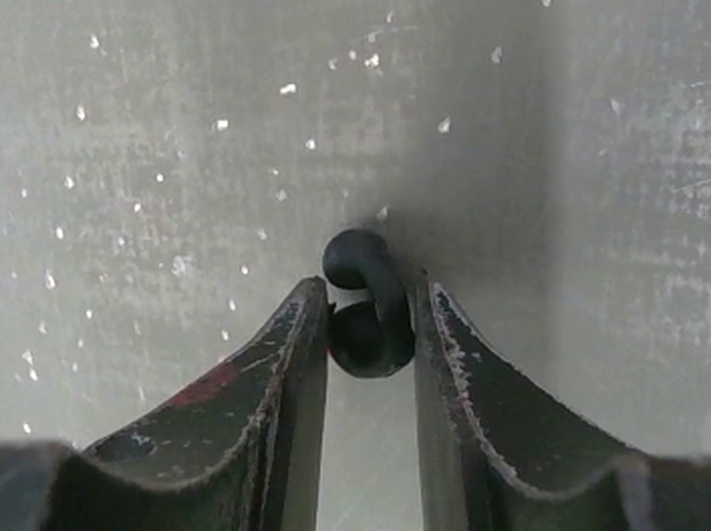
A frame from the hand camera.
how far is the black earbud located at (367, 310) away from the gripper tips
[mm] 3 mm
